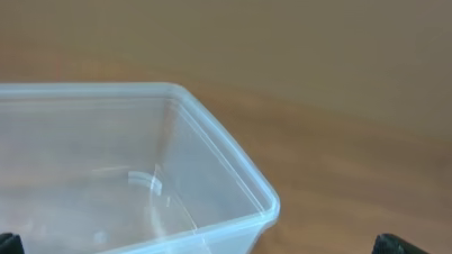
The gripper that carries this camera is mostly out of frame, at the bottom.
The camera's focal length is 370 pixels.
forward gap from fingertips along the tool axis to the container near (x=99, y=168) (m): 0.259
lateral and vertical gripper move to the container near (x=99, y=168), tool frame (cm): left: 10.9 / down: 14.3
